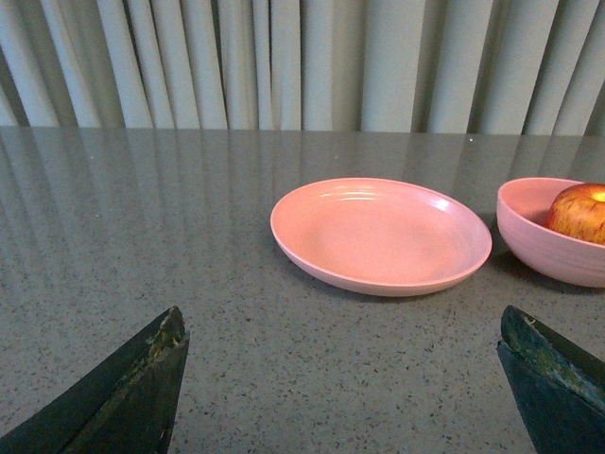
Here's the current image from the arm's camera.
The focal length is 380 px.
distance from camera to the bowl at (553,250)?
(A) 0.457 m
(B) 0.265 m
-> (B) 0.265 m
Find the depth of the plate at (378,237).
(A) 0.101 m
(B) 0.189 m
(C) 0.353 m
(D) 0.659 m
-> (C) 0.353 m
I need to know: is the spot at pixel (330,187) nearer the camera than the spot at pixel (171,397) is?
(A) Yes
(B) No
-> (B) No
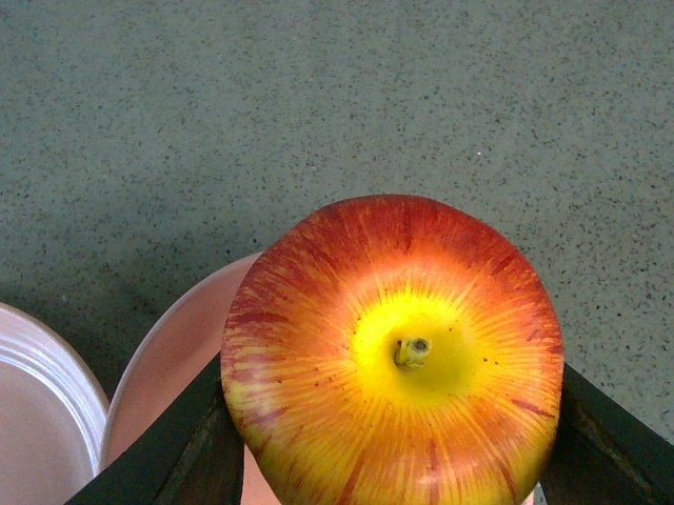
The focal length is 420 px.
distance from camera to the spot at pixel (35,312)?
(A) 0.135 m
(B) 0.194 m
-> (B) 0.194 m
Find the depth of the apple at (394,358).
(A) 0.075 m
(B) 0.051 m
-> (A) 0.075 m
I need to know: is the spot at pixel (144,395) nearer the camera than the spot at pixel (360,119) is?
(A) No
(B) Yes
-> (B) Yes
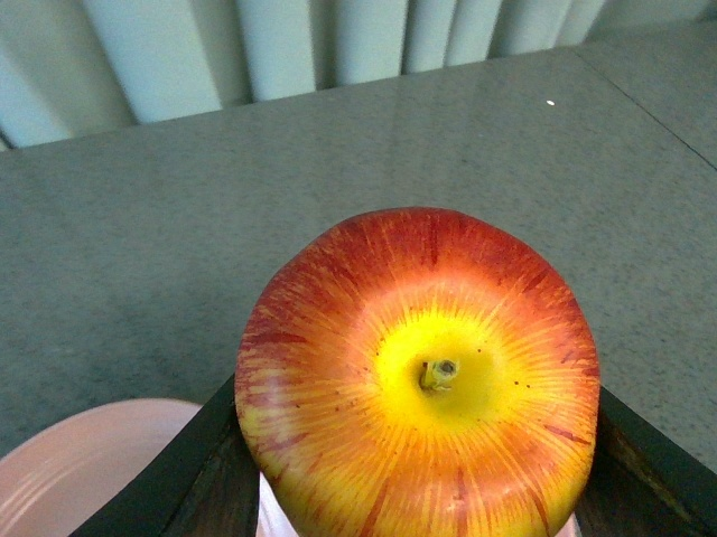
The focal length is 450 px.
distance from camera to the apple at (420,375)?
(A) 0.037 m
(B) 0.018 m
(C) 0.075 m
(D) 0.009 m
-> (C) 0.075 m
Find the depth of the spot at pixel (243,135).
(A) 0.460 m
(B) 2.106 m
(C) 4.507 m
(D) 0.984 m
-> (A) 0.460 m
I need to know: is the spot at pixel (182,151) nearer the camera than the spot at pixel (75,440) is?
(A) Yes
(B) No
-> (B) No
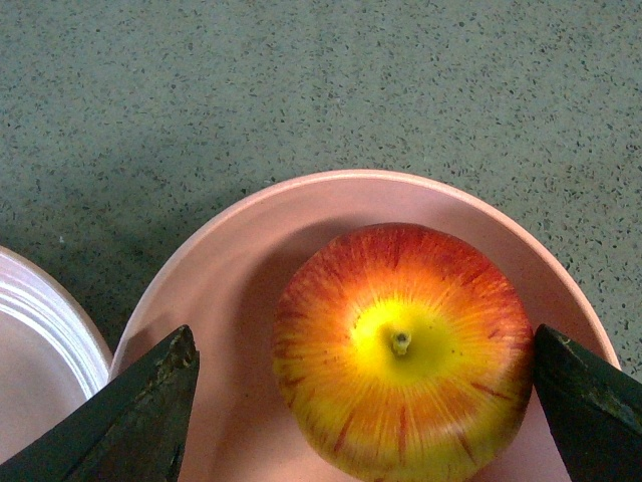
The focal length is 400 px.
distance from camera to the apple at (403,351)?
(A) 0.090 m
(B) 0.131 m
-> (A) 0.090 m
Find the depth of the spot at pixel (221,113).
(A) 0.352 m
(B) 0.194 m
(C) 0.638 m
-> (B) 0.194 m
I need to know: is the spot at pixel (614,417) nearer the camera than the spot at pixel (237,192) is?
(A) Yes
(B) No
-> (A) Yes
